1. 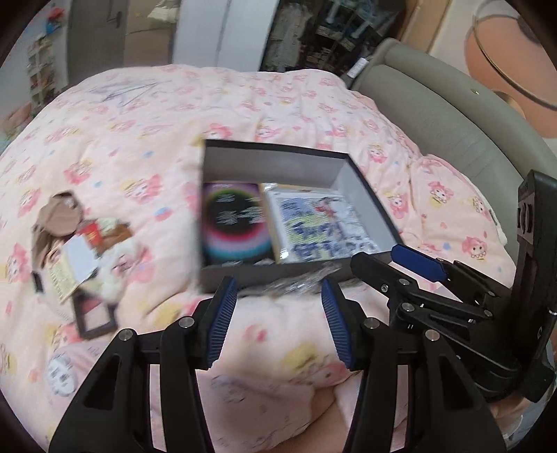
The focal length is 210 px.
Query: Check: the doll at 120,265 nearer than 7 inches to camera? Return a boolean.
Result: false
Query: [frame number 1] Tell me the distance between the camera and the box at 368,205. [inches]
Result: 14.5
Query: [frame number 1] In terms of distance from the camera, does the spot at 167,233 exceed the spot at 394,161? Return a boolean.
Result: false
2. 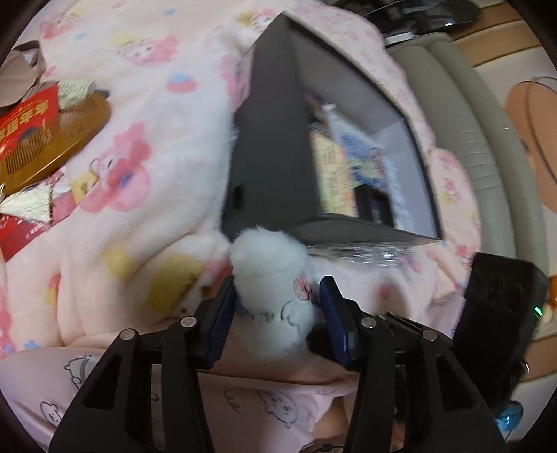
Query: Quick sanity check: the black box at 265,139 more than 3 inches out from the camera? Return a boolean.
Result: true
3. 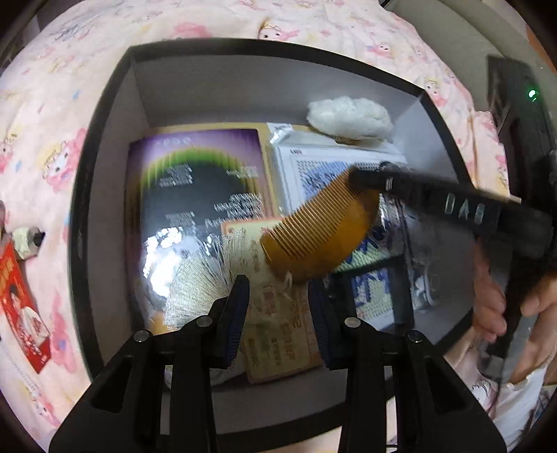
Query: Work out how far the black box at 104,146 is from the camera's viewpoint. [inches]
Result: 3.3
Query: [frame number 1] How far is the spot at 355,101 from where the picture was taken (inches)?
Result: 33.5
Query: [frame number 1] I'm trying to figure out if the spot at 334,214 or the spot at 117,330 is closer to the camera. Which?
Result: spot at 117,330
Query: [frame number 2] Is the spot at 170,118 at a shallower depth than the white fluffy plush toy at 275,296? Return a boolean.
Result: false
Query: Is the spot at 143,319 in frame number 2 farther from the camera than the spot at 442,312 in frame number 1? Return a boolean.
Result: true
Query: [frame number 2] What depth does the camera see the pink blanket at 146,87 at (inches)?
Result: 5.7
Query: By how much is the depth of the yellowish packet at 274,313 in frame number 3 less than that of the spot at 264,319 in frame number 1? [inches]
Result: 4.1
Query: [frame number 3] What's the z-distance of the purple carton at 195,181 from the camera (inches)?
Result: 5.3
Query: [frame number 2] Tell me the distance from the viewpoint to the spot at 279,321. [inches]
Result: 4.1
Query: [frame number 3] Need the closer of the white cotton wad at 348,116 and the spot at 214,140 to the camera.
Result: spot at 214,140
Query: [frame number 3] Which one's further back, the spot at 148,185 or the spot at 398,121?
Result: spot at 398,121
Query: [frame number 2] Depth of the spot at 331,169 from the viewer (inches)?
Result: 8.1
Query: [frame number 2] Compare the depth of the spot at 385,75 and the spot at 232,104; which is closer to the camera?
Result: spot at 232,104
